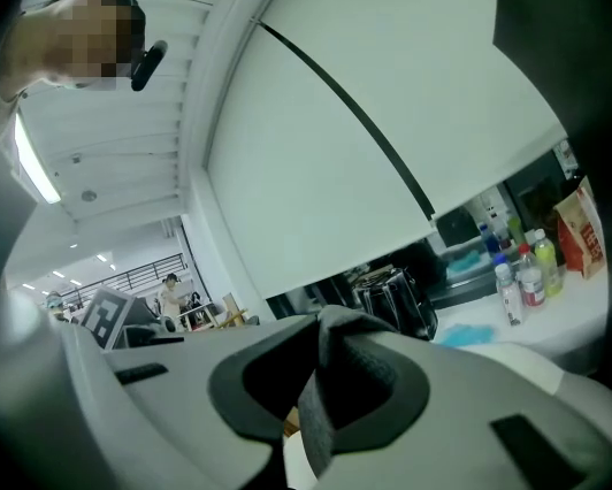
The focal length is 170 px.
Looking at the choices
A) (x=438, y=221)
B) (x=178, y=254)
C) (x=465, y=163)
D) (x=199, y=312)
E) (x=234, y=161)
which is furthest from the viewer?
(x=178, y=254)

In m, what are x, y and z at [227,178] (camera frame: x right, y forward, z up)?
(-0.768, 1.541, 0.624)

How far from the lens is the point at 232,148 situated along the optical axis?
1306 mm

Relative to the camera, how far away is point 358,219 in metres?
0.697

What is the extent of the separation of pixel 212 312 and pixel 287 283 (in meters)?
2.171

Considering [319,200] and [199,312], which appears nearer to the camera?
[319,200]

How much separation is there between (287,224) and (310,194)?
286 millimetres

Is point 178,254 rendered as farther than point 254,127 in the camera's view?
Yes

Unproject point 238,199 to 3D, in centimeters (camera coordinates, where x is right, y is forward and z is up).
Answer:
(-59.9, 146.2, 39.4)

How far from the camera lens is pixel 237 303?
6.078ft

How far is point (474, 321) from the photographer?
0.411 m

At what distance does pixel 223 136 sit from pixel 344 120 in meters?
1.327

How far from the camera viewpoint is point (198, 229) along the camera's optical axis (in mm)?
2221

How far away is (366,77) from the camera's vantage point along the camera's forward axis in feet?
1.488

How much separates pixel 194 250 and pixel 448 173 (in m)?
3.790

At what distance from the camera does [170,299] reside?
255.2 centimetres

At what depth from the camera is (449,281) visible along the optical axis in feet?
2.246

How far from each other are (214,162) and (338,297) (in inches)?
72.51

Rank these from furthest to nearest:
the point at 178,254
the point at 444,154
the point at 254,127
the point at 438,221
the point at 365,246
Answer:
the point at 178,254
the point at 254,127
the point at 365,246
the point at 438,221
the point at 444,154

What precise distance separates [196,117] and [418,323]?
2.260m

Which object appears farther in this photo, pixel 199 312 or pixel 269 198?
pixel 199 312

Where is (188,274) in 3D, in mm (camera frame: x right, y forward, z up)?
(-4241, 5680, -1094)

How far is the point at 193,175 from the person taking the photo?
1.863m
